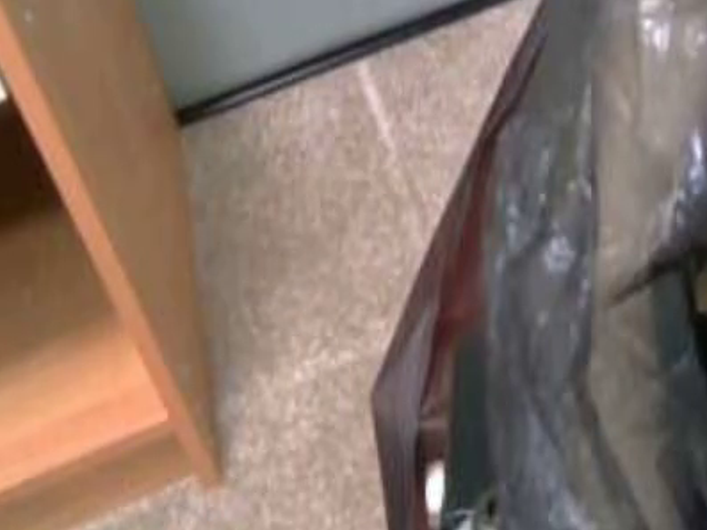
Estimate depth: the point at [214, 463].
638 mm
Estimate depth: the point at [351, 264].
739 mm
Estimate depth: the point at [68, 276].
695 mm
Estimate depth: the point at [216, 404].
693 mm
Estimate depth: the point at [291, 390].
686 mm
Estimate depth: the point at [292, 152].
826 mm
